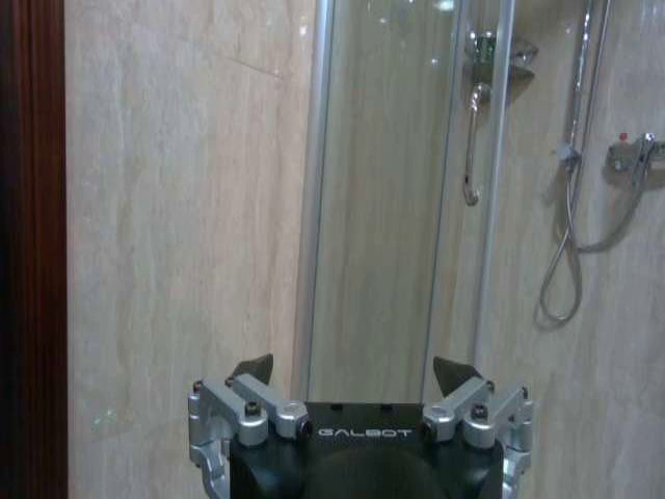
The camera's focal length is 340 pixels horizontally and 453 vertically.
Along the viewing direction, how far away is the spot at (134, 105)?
63.0 centimeters
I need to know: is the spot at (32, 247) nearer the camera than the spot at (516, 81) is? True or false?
true
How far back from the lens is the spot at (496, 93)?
58.0 centimeters
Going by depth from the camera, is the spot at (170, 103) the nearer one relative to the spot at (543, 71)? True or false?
true
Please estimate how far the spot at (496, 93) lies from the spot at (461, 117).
6.2 centimeters
